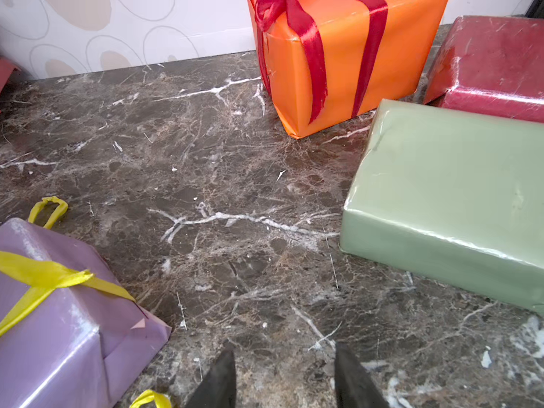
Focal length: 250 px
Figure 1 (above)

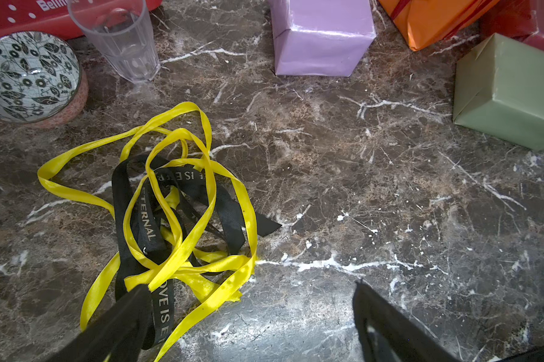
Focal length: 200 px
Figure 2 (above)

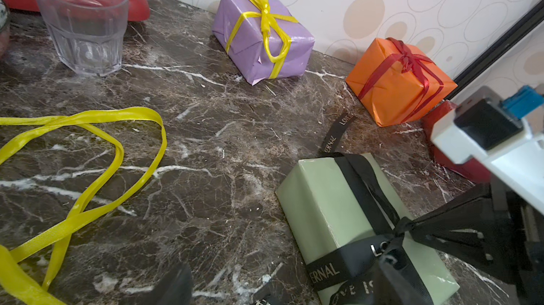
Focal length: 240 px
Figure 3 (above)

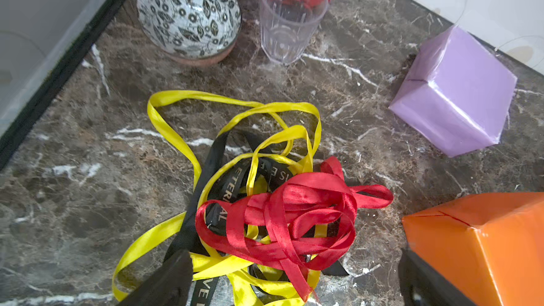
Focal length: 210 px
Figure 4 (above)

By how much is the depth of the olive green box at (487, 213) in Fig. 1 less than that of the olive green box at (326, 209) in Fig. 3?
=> 7.5 centimeters
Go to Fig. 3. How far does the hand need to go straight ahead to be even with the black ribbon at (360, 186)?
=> 16.8 centimeters
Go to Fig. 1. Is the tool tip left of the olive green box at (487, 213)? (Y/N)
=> Y
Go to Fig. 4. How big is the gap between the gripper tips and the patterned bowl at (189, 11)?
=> 32.7 centimeters
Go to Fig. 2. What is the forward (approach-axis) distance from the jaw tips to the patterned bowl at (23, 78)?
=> 23.8 centimeters
